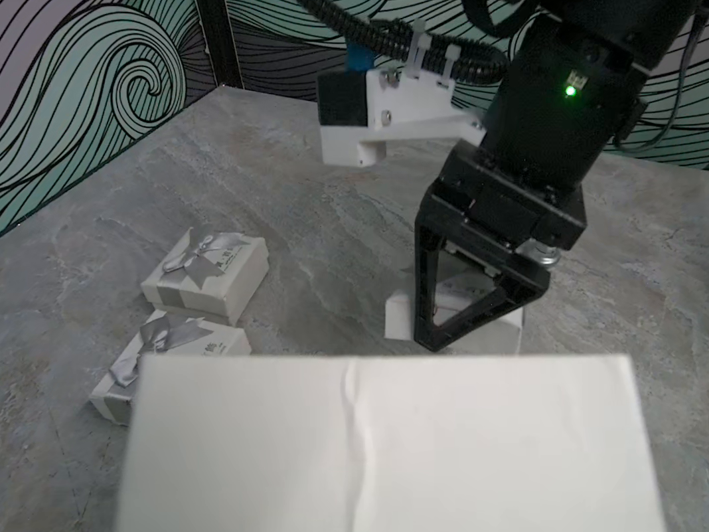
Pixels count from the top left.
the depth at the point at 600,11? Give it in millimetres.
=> 172 millimetres
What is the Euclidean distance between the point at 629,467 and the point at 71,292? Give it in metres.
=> 0.469 metres
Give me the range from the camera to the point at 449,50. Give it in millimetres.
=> 215 millimetres
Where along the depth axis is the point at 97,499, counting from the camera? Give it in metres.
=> 0.289 metres
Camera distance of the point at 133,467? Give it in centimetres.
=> 6.3 centimetres
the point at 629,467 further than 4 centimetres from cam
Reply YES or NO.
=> YES
